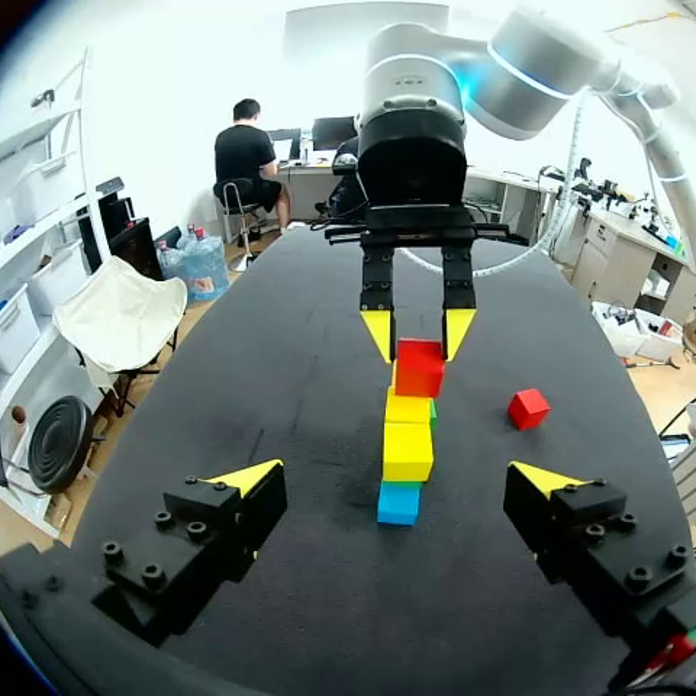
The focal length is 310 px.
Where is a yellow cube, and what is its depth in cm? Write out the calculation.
Position in the image: (406, 441)
Endpoints: (383, 451), (432, 451)
Size in the image = 432 - 383 = 49 px
Real size ≈ 3.1 cm
Depth = focal length · real size / size in the image = 310 · 3.1 / 49 = 19.6 cm
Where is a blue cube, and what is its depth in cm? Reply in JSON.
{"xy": [398, 506], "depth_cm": 21.0}
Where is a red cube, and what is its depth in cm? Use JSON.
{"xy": [529, 406], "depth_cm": 29.0}
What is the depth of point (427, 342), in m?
0.219
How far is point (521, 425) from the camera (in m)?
0.298
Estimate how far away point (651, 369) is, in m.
1.575
